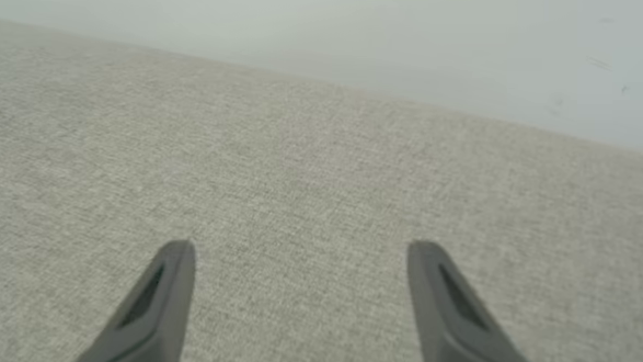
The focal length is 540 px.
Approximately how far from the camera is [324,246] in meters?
0.179

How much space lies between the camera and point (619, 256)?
0.182 m

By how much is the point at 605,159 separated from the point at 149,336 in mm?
228

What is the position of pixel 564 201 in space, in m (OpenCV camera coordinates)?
(0.093, 0.008, 0.210)

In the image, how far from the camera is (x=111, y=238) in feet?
0.583

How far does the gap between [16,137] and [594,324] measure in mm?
237

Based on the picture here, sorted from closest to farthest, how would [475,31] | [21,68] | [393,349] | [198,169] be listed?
[393,349] → [198,169] → [21,68] → [475,31]

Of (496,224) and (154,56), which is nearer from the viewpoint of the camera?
(496,224)

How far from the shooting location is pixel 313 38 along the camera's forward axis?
18.86 inches

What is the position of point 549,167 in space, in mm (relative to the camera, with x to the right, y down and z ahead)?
(97, -6, 235)

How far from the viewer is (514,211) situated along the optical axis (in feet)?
0.661

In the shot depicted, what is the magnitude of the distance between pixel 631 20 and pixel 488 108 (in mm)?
113

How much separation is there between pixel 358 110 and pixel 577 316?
6.13 inches

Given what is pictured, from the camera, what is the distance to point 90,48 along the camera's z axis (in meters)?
0.353

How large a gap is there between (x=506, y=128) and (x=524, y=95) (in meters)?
0.172

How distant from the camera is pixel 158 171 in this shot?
213mm

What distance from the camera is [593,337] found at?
5.93 inches

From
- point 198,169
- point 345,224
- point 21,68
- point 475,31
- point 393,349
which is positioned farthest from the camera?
point 475,31

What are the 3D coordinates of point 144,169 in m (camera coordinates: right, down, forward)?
(-0.072, -0.005, 0.214)

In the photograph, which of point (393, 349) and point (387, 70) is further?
point (387, 70)

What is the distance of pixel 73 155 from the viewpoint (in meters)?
0.221

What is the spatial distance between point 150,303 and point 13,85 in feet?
0.815

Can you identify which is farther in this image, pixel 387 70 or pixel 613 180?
pixel 387 70
